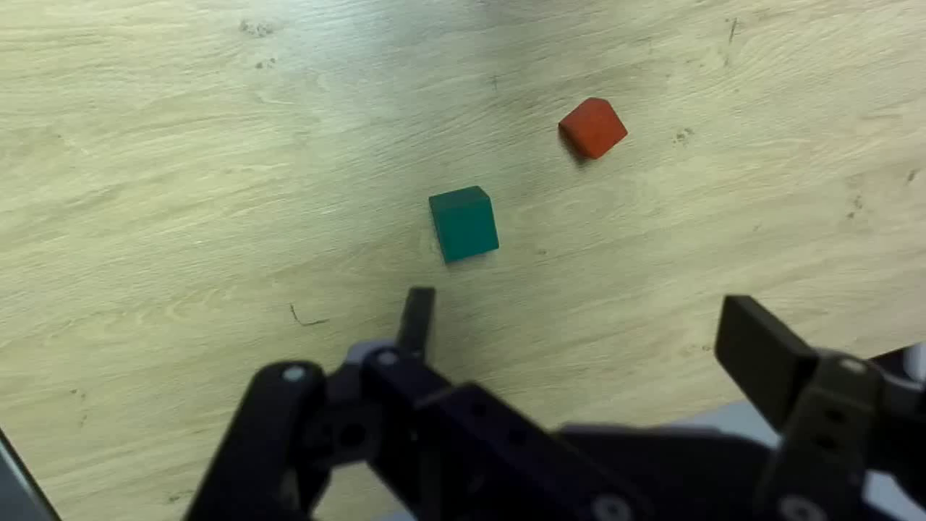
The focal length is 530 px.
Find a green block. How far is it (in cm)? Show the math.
Position in the image: (468, 228)
Edges: (456, 190), (473, 256)
Size in pixels = √((473 − 456)² + (256 − 190)²) = 68 px
Real size ≈ 6.5 cm
Depth = focal length × real size ÷ size in pixels = 530 × 6.5 ÷ 68 = 50.7 cm
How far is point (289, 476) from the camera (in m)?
0.08
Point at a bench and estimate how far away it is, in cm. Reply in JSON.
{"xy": [217, 239], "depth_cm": 47.8}
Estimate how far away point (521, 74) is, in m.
0.49
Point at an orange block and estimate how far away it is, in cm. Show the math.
Position in the image: (595, 131)
Edges: (574, 108), (608, 150)
Size in pixels = √((608 − 574)² + (150 − 108)²) = 54 px
Real size ≈ 5.1 cm
Depth = focal length × real size ÷ size in pixels = 530 × 5.1 ÷ 54 = 50.1 cm
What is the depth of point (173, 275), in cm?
48.1
